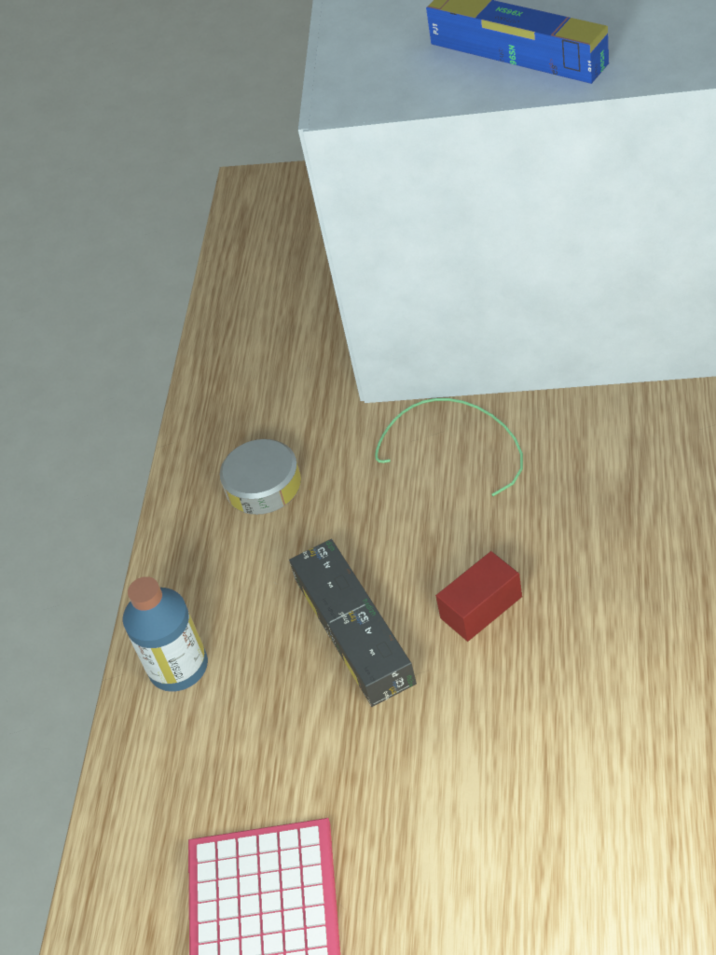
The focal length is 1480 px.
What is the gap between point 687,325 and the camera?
5.144 ft

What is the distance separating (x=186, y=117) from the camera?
346.3 cm

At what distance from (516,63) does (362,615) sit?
1.806ft

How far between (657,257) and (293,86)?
2.147 m

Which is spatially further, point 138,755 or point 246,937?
point 138,755

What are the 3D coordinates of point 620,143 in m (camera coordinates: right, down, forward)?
(0.247, -0.315, 1.393)

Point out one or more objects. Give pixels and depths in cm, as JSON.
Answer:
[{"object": "bottle", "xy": [164, 635], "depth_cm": 140.1}, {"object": "box", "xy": [352, 623], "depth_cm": 144.1}]

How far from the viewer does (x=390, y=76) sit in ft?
4.704

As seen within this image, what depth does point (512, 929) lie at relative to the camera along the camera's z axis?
125.8cm

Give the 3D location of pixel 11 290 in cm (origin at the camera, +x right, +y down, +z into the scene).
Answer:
(-74.0, -39.9, 315.6)

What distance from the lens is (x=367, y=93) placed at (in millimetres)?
1422

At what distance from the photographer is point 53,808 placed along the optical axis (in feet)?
7.609

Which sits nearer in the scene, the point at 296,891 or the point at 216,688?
the point at 296,891

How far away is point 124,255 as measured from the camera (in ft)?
10.410

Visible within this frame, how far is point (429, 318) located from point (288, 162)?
517 mm

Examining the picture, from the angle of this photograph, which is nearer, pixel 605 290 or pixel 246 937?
pixel 246 937

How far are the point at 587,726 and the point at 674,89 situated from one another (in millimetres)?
591

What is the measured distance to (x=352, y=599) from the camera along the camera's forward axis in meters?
1.460
